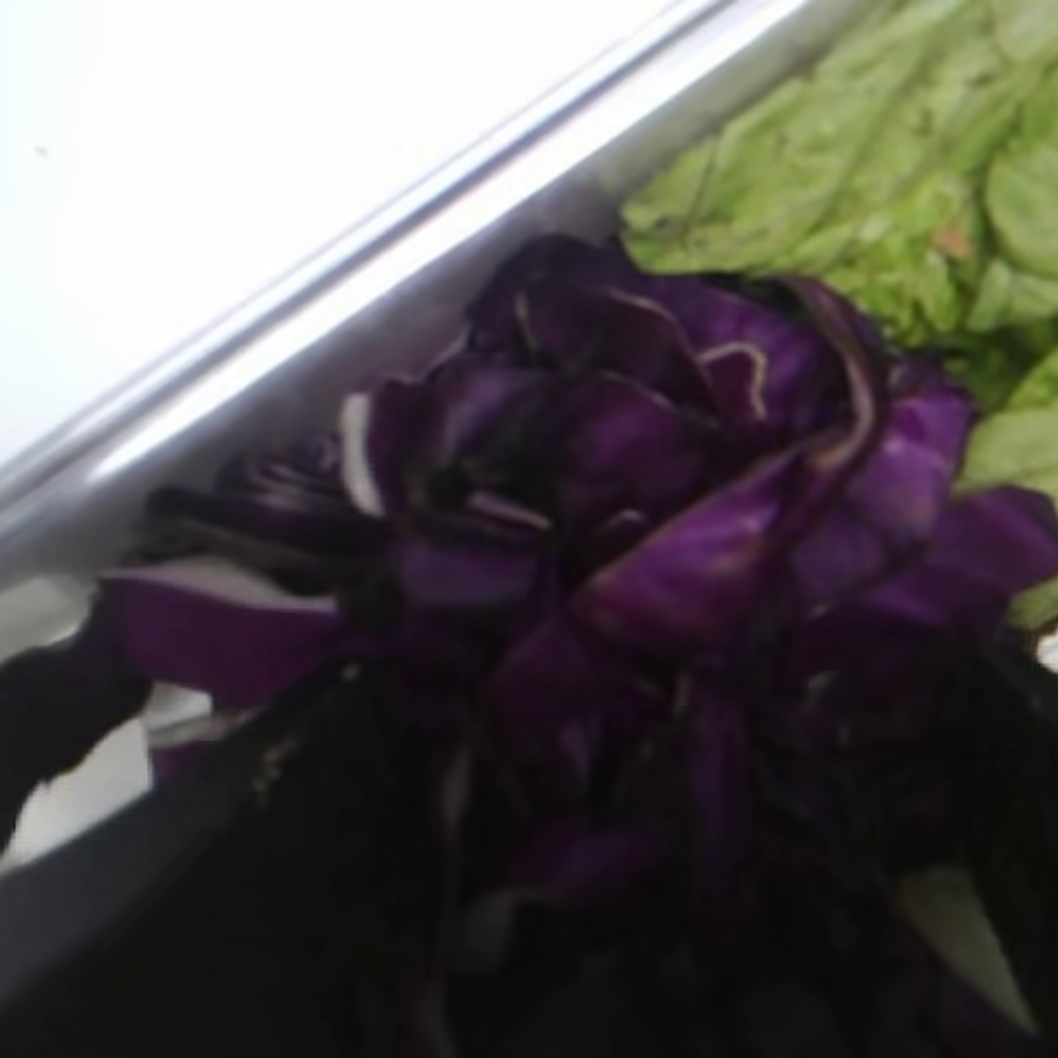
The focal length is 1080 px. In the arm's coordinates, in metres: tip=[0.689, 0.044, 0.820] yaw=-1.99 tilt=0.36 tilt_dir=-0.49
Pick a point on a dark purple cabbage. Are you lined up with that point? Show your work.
Dark purple cabbage: at (668, 505)
Going straight down, the gripper lands at: (678, 720)
Error right in the picture ≈ -0.001 m
Error up in the picture ≈ 0.025 m
Picture right, in the arm's axes = (cos(yaw), sin(yaw)) = (cos(-1.99), sin(-1.99)) = (-0.407, -0.913)
Picture up, in the arm's axes = (-sin(yaw), cos(yaw)) = (0.913, -0.407)
Move = error right × picture right + error up × picture up = -0.001 × (-0.407, -0.913) + 0.025 × (0.913, -0.407) = (0.023, -0.009) m
Goal = tip + move = (0.689, 0.044) + (0.023, -0.009) = (0.712, 0.035) m
Length of the move = √(0.023² + (-0.009)²) = 0.025 m
Lined up (within 0.02 m)? 0.025 ≥ 0.02, so no
